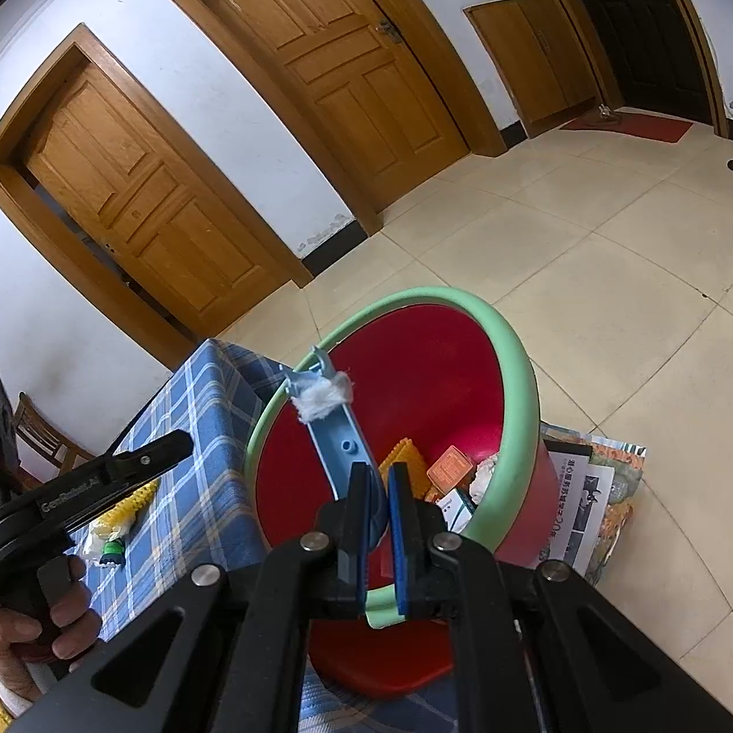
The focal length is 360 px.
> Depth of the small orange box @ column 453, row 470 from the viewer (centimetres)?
About 40.9 centimetres.
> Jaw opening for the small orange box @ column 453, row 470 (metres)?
About 0.053 metres.
